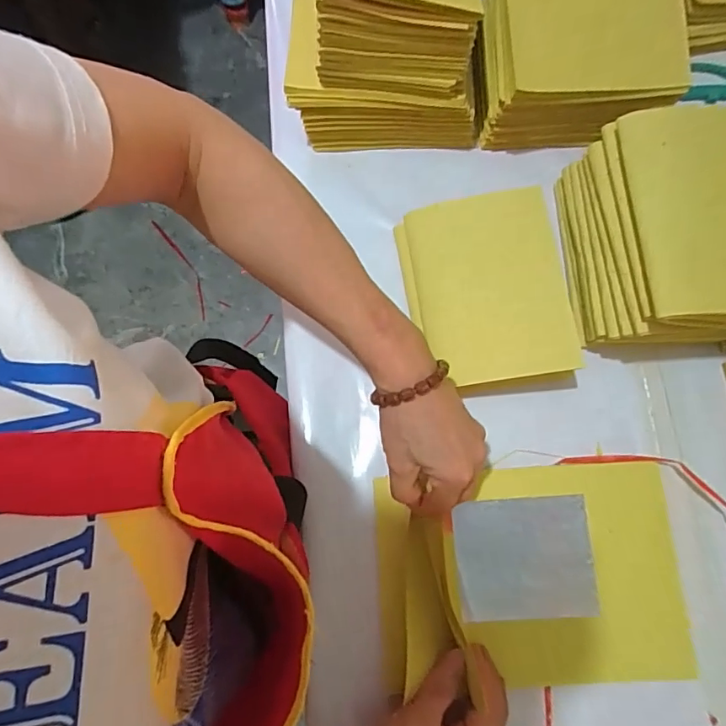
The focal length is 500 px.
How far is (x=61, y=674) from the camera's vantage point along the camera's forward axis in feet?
0.45

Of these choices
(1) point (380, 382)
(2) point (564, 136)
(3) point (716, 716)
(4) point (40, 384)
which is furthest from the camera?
(2) point (564, 136)

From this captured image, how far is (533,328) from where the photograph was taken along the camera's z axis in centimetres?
38.2

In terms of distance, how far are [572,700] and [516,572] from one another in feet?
0.34

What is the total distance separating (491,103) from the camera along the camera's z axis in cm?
44.4

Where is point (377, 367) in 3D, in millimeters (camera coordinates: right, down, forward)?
(9, 3, 313)

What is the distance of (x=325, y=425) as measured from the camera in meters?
0.43

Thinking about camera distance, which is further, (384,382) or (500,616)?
(500,616)

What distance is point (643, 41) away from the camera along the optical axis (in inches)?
15.49

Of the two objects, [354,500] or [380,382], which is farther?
[354,500]

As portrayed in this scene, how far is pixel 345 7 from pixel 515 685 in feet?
1.67

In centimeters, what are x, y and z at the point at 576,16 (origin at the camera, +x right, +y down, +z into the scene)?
(16.2, -26.3, 37.7)

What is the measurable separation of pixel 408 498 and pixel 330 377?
0.14 metres

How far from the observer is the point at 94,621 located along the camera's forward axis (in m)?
0.14

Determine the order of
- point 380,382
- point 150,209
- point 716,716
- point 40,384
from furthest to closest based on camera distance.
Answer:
point 150,209 → point 716,716 → point 380,382 → point 40,384

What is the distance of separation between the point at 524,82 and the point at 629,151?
102 millimetres

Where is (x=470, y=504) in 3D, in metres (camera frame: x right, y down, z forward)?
(0.087, 0.114, 0.400)

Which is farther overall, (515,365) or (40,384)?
(515,365)

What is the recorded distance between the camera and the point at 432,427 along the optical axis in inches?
12.50

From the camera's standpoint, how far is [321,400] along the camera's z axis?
1.415 ft

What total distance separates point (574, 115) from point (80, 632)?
1.654 ft

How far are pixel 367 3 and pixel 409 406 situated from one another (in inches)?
11.12

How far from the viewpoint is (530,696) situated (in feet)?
1.27
